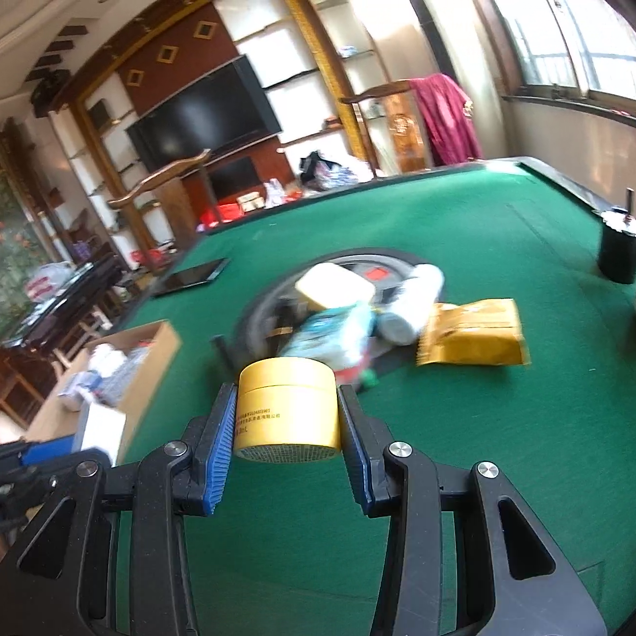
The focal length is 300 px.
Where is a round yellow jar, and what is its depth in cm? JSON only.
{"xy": [287, 410], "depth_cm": 9.6}
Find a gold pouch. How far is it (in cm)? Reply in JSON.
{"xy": [471, 334], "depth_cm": 17.3}
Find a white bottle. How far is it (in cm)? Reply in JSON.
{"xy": [412, 304], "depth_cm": 21.3}
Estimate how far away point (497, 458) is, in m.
0.128
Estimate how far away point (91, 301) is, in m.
1.545
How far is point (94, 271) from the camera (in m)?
1.559
